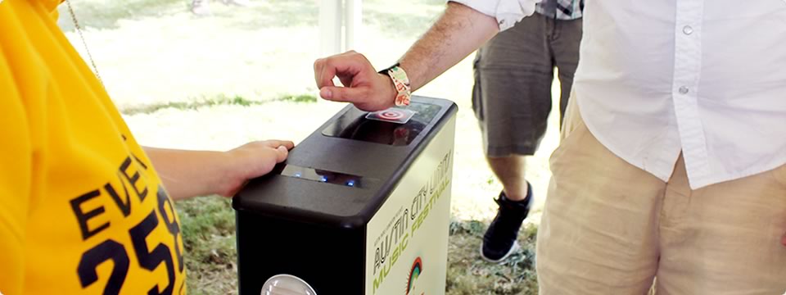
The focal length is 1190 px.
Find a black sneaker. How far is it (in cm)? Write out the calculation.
Position in the image: (505, 228)
Endpoints: (489, 260), (527, 183)
Size in pixels = sqrt((527 - 489)**2 + (260 - 183)**2) = 86 px
True size ~ 22.4 cm
Depth = focal length * true size / size in pixels = 1190 * 22.4 / 86 = 310.0 cm
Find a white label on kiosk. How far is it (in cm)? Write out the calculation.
Position in the image: (392, 115)
Endpoints: (366, 115), (414, 115)
Size in pixels = 414 - 366 = 48 px
True size ~ 7.2 cm
Depth = focal length * true size / size in pixels = 1190 * 7.2 / 48 = 178.5 cm
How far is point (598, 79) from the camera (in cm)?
177.6
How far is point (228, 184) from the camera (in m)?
1.556
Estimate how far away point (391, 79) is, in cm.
178.4
